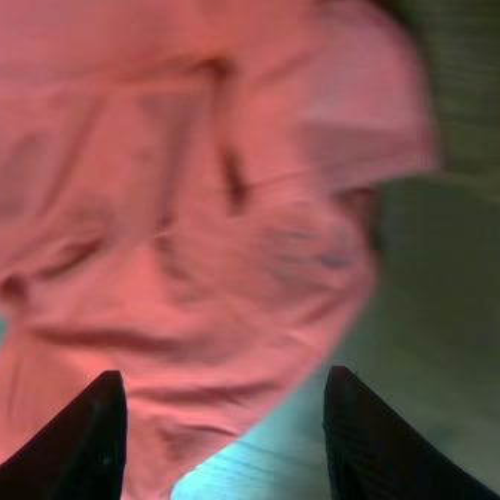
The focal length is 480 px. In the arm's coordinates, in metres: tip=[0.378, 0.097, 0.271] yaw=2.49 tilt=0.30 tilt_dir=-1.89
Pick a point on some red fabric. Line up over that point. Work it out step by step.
Red fabric: at (82, 136)
Where the gripper would land: (259, 221)
Offset right in the image ≈ -0.140 m
Offset up in the image ≈ 0.064 m
Image right, in the arm's axes = (cos(yaw), sin(yaw)) = (cos(2.49), sin(2.49)) = (-0.795, 0.606)
Image up, in the arm's axes = (-sin(yaw), cos(yaw)) = (-0.606, -0.795)
Move = offset right · image right + offset up · image up = -0.140 · (-0.795, 0.606) + 0.064 · (-0.606, -0.795) = (0.073, -0.136) m
Target = tip + move = (0.378, 0.097) + (0.073, -0.136) = (0.451, -0.039) m
Distance to move = √(0.073² + (-0.136)²) = 0.154 m
Lined up before moving (within 0.02 m)? 0.154 ≥ 0.02, so no
